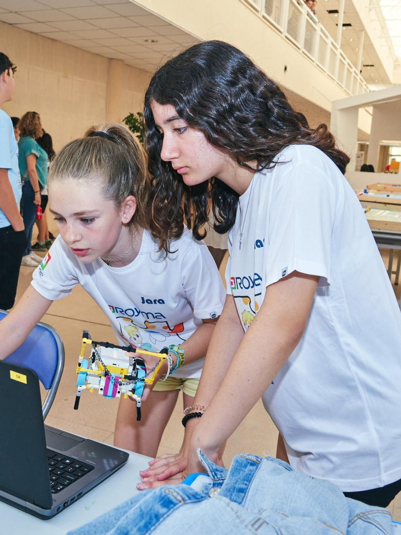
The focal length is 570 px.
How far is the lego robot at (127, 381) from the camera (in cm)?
112.3
